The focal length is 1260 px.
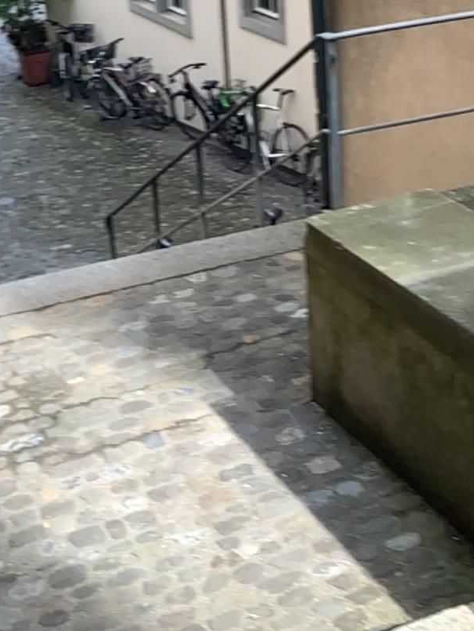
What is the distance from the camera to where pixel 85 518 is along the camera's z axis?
12.4 feet

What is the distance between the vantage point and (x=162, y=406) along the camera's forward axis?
14.2 feet

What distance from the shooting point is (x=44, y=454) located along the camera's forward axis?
162 inches

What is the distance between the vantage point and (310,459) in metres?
3.97

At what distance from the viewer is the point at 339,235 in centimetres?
389

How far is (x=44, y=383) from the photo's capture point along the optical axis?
14.9 feet

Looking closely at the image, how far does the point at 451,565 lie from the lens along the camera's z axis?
341 centimetres

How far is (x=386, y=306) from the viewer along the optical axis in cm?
356
